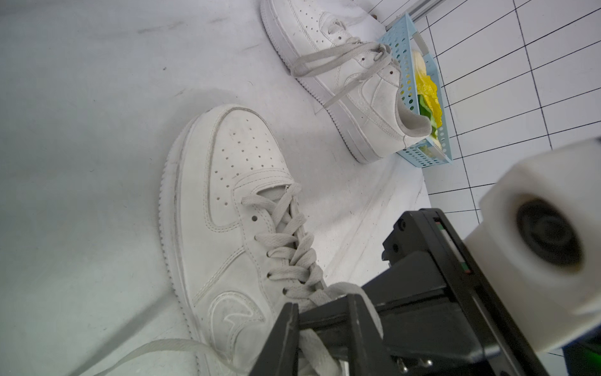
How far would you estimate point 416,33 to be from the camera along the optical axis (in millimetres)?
489

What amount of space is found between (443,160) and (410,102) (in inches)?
6.50

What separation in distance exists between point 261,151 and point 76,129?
121 millimetres

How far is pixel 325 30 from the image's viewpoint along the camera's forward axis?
25.6cm

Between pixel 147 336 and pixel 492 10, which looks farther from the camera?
pixel 492 10

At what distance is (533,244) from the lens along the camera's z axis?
58 millimetres

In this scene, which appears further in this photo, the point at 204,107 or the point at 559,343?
the point at 204,107

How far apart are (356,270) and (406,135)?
201 millimetres

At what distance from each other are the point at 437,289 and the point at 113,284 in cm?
19.7

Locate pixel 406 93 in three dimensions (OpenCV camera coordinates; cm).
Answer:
(21.1, -17.4, 41.1)

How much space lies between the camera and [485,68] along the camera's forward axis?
0.491m

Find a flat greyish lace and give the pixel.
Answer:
[317, 349]

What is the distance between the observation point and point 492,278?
3.89 inches

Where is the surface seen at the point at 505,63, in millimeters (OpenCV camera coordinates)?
(470, -266, 464)

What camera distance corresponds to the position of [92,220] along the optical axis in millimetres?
147

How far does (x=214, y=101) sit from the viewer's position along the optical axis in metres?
0.217

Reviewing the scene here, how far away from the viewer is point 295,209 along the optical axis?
0.163 meters

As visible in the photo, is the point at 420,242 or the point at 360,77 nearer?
the point at 420,242
